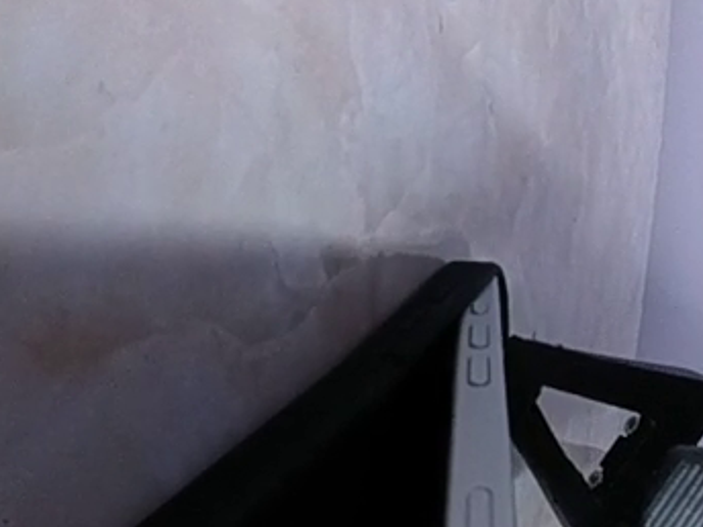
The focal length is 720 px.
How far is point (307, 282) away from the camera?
11.0 centimetres

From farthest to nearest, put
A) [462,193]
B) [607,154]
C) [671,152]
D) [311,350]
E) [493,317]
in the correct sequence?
[671,152] → [607,154] → [462,193] → [493,317] → [311,350]

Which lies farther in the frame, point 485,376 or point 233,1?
point 485,376

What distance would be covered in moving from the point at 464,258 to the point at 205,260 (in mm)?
93

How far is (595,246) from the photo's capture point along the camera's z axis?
0.328 metres

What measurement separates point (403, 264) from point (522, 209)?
8.0 cm

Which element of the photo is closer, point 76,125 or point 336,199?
point 76,125

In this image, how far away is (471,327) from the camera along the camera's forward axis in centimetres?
13.2

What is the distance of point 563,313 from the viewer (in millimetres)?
278

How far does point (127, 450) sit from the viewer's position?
0.078 m

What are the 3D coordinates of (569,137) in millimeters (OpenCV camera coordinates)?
(79, -48, 256)

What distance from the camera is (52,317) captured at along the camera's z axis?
0.068 meters

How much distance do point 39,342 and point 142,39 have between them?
3.3 centimetres

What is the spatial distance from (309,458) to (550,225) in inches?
6.62

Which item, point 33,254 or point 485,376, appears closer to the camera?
point 33,254

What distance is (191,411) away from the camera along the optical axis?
0.289 ft

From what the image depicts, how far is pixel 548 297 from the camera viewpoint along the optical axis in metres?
0.250

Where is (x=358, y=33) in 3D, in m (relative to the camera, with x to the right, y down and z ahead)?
(0.000, -0.037, 0.114)

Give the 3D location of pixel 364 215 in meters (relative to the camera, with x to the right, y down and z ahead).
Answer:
(0.002, -0.008, 0.124)

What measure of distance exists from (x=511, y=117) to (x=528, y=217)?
0.037 metres

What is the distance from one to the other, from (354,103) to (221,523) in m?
0.068

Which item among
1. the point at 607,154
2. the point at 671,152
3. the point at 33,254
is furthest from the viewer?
the point at 671,152

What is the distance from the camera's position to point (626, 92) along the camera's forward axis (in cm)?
36.9
